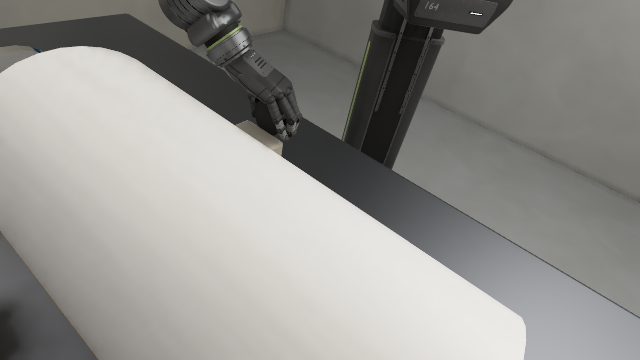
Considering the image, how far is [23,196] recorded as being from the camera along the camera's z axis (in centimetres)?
29.0

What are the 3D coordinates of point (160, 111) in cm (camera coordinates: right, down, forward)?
(-14.2, -6.1, 32.0)

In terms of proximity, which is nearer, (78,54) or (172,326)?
(172,326)

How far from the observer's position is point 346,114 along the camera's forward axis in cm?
244.5

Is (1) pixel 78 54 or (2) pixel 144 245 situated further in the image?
(1) pixel 78 54

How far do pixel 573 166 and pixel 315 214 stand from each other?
108.33 inches

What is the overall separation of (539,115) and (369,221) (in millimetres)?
2606

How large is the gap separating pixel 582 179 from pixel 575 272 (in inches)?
37.08

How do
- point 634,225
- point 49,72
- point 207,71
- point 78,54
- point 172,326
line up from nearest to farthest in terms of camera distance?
point 172,326 → point 49,72 → point 78,54 → point 207,71 → point 634,225

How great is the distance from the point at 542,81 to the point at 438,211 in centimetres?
217.3

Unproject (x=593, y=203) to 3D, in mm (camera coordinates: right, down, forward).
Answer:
(1650, 142, 2176)

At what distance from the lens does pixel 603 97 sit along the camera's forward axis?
2.161 meters

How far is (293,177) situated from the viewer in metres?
0.298

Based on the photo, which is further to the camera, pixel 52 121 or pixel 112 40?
pixel 112 40

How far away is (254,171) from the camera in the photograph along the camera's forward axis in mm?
284

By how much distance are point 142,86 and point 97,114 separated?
0.192ft

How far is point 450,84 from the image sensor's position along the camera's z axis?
268.9cm

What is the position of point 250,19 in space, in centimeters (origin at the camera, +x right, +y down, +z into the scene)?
(-59.3, -136.8, 307.4)

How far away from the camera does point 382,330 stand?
202 millimetres

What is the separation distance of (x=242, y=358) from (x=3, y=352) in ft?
1.093

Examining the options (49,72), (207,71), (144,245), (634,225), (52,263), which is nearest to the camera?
(144,245)

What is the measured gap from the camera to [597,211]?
6.956 feet

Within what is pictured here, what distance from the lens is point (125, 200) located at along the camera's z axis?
25.8 cm
